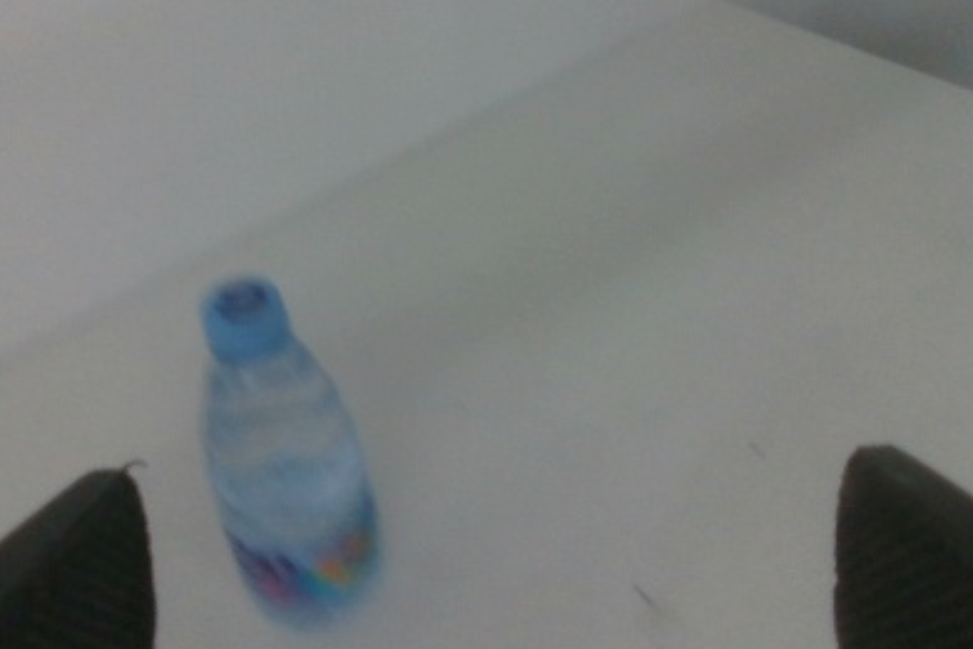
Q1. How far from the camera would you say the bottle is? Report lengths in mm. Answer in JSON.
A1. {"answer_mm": 437}

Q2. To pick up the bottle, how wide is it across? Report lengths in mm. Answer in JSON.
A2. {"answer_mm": 64}

